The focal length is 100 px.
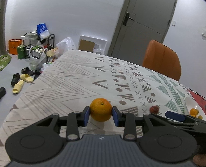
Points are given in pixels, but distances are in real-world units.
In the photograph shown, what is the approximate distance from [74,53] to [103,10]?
1.301m

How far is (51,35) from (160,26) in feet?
6.289

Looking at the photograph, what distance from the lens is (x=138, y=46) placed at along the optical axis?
1.524m

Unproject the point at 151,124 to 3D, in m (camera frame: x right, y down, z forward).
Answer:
(0.042, 0.035, 0.072)

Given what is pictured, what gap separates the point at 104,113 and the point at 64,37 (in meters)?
1.697

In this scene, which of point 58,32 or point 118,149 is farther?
point 58,32

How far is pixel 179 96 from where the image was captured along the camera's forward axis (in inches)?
13.63

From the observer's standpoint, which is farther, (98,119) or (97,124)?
(97,124)

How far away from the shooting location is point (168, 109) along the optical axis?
0.257 metres

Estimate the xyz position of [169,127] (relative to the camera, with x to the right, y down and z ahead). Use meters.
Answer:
(0.054, 0.036, 0.061)

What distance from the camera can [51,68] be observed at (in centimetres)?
26.5

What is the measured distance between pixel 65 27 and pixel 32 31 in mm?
734

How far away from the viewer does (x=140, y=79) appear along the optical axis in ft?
1.129

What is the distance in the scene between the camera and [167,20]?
3.846 ft

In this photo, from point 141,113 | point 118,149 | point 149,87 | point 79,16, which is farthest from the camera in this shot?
point 79,16

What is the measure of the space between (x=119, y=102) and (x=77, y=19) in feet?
5.159

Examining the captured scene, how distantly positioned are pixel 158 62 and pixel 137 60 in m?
1.027

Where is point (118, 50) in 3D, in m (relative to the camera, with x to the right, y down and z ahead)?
(0.264, -0.571, 1.595)

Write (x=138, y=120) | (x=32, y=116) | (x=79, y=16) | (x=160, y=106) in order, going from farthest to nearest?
(x=79, y=16), (x=160, y=106), (x=32, y=116), (x=138, y=120)

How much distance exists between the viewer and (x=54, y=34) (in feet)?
4.537

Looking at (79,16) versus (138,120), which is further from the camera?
(79,16)

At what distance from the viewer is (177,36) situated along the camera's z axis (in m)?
1.057

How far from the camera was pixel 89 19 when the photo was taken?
1.293 m
